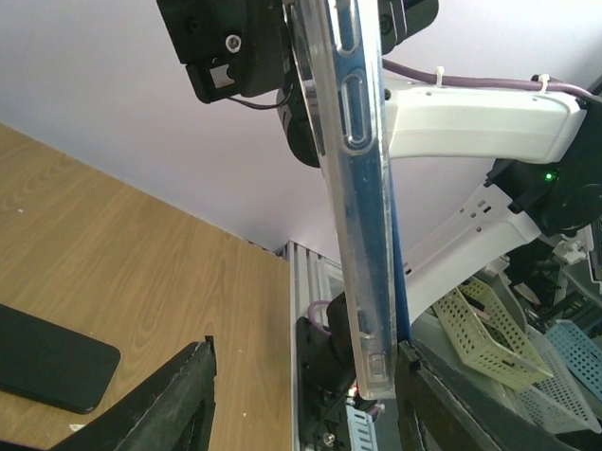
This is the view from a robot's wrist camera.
The spot at (456, 304) has a depth from the camera of 84.0 cm.
The spot at (476, 135) has a depth from the camera of 29.7 cm.
The spot at (258, 216) has a depth from the camera of 72.9 cm.
The spot at (139, 58) has a depth from the camera of 56.7 cm.
The spot at (524, 191) has a depth from the camera of 35.2 cm.
The spot at (389, 412) has a depth from the camera of 54.7 cm.
